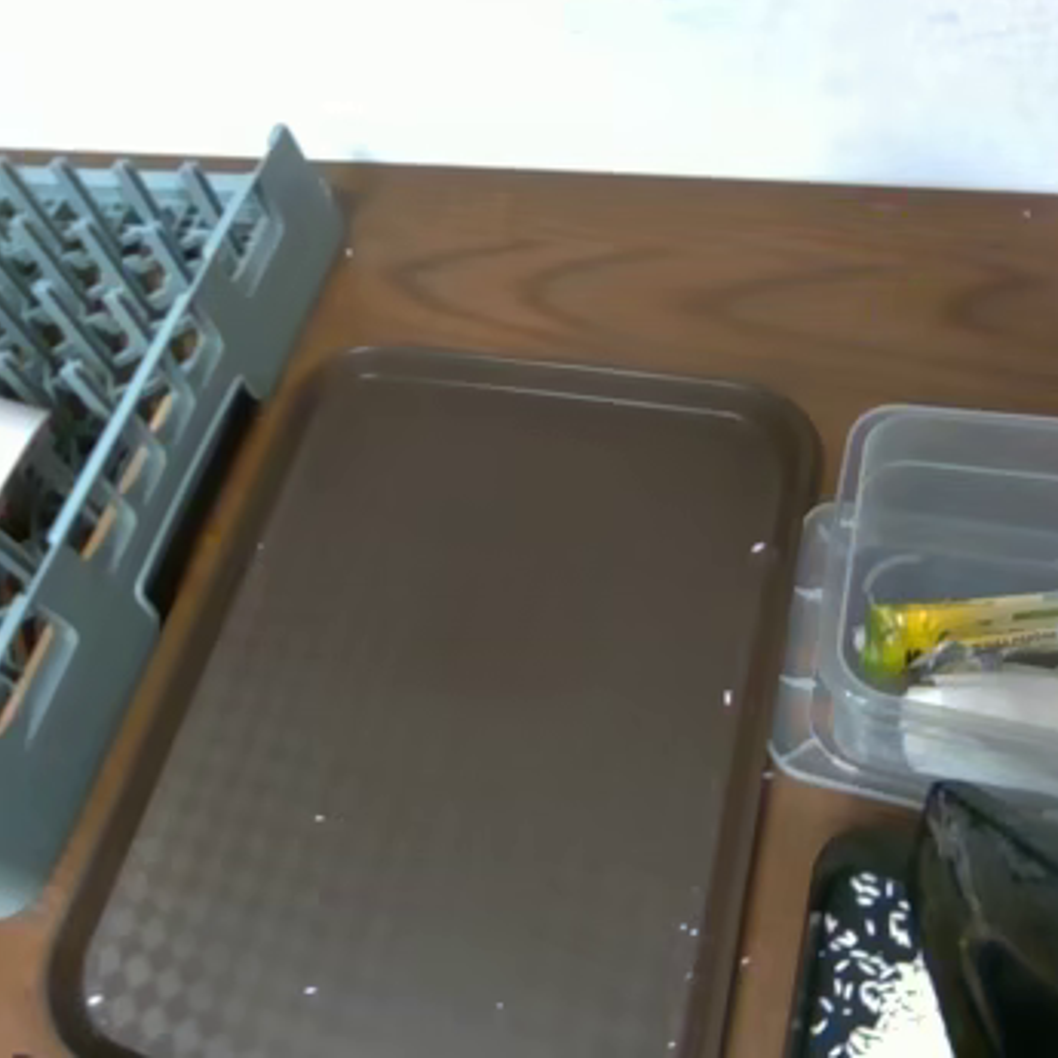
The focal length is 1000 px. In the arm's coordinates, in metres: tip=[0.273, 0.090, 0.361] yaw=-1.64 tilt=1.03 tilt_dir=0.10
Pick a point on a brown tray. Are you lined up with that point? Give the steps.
Brown tray: at (427, 872)
Where the gripper would land if lowered straight down: below the picture
Gap right in the picture ≈ -0.094 m
Gap up in the picture ≈ 0.084 m
Picture right, in the arm's axes = (cos(yaw), sin(yaw)) = (cos(-1.64), sin(-1.64)) = (-0.069, -0.998)
Picture up, in the arm's axes = (-sin(yaw), cos(yaw)) = (0.998, -0.069)
Move = gap right * picture right + gap up * picture up = -0.094 * (-0.069, -0.998) + 0.084 * (0.998, -0.069) = (0.090, 0.088) m
New position = tip + move = (0.273, 0.090) + (0.090, 0.088) = (0.363, 0.178) m
Length of the move = sqrt(0.090^2 + 0.088^2) = 0.126 m
Lined up (within 0.02 m)? 0.126 >= 0.02, so no
